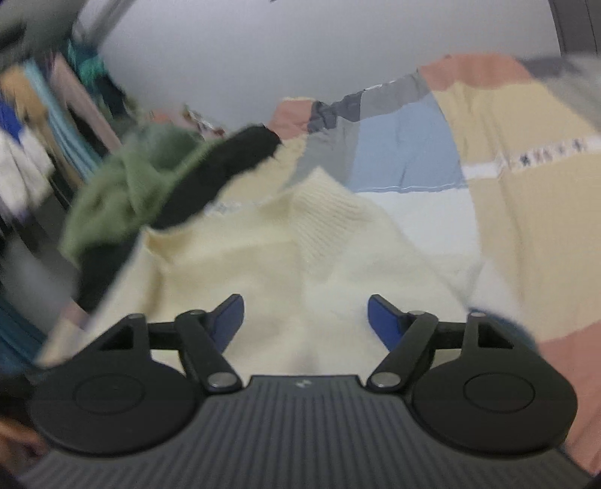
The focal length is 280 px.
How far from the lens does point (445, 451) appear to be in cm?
3.3

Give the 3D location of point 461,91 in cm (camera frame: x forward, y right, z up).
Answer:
(39.6, 27.9, 25.0)

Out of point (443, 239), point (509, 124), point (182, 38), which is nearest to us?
point (443, 239)

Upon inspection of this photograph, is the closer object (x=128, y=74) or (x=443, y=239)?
(x=443, y=239)

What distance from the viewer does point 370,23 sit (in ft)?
3.910

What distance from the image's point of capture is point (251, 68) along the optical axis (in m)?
1.559

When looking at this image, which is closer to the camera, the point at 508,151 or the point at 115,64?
the point at 508,151

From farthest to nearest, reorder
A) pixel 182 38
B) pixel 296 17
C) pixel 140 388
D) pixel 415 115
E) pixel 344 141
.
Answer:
pixel 182 38
pixel 296 17
pixel 344 141
pixel 415 115
pixel 140 388

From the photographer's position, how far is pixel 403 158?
379mm

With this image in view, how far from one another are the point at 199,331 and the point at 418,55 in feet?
5.538

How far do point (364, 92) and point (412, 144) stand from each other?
322mm

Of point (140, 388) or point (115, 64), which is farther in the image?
point (115, 64)

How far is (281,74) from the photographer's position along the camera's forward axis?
61.12 inches

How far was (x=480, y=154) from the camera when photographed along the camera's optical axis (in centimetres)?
29.9

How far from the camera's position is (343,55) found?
1378 millimetres

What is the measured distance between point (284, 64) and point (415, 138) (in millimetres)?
1443

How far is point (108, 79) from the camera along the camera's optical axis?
1.388 metres

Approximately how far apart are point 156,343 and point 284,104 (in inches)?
30.37

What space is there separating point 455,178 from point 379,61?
4.634 ft

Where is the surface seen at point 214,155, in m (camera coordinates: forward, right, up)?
(0.626, -0.217, 0.181)

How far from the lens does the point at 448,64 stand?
1.471 ft

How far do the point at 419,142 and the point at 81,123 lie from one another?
75.98 inches

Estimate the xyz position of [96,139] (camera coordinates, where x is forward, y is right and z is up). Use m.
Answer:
(1.337, -1.330, 0.588)
